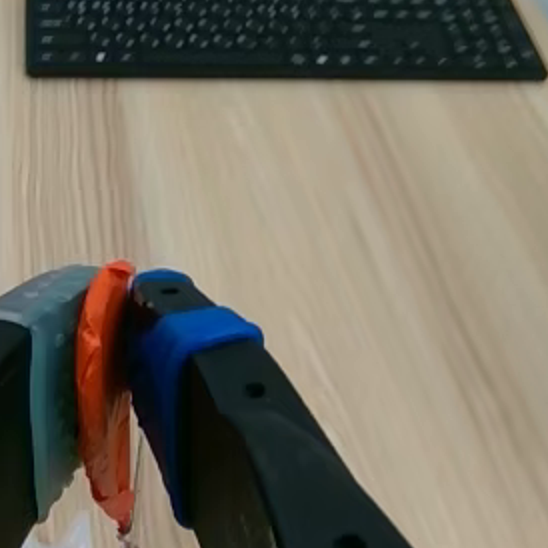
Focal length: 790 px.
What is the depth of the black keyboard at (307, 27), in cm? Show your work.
Physical size ≈ 40.4 cm
Edges: (26, 25), (524, 29)
Size in pixels = √((524 - 26)² + (29 - 25)²) = 498 px
Distance = focal length × physical size / size in pixels = 790 × 40.4 / 498 = 64.1 cm
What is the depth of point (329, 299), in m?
0.470
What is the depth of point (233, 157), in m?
0.538
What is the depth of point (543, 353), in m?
0.459
